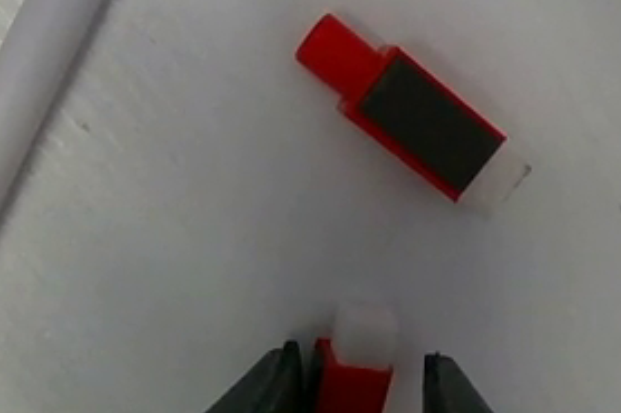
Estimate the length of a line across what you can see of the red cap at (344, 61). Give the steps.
Physical size ~ 1.2 cm
Endpoints: (308, 33), (372, 82)
Size in pixels = sqrt((372 - 308)**2 + (82 - 33)**2) = 81 px
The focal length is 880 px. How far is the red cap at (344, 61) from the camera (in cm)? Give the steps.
Distance = focal length * physical size / size in pixels = 880 * 1.2 / 81 = 13.0 cm
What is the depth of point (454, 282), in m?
0.154
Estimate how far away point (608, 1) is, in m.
0.146
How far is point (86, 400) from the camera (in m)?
0.147
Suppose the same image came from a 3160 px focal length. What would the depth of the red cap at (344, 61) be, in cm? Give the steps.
Distance = focal length * physical size / size in pixels = 3160 * 1.2 / 81 = 46.8 cm
